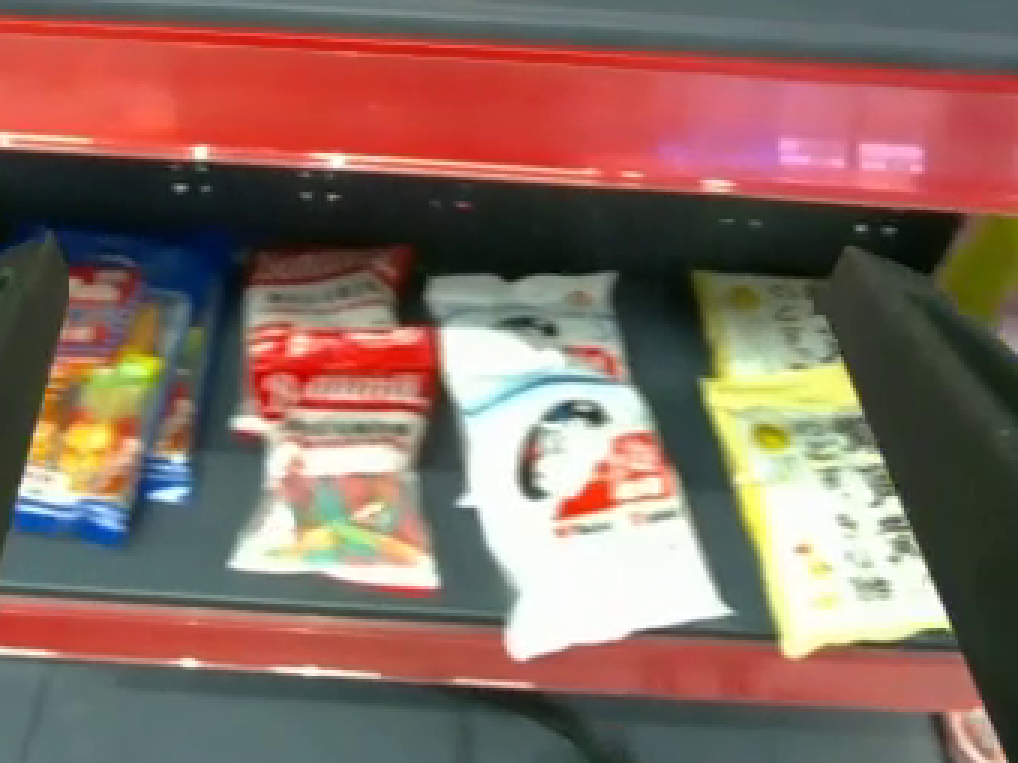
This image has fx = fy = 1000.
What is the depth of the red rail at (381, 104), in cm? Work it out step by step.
Physical size ≈ 3.8 cm
Endpoints: (377, 173), (385, 41)
Size in the image = √((385 - 377)² + (173 - 41)²) = 132 px
Depth = focal length × physical size / size in the image = 1000 × 3.8 / 132 = 28.8 cm
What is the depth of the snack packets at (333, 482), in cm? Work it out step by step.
Physical size ≈ 16.6 cm
Endpoints: (333, 331), (333, 575)
Size in the image = 575 - 331 = 244 px
Depth = focal length × physical size / size in the image = 1000 × 16.6 / 244 = 68.0 cm
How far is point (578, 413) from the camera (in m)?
0.61
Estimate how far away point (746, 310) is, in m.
0.72
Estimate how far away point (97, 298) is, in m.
0.70
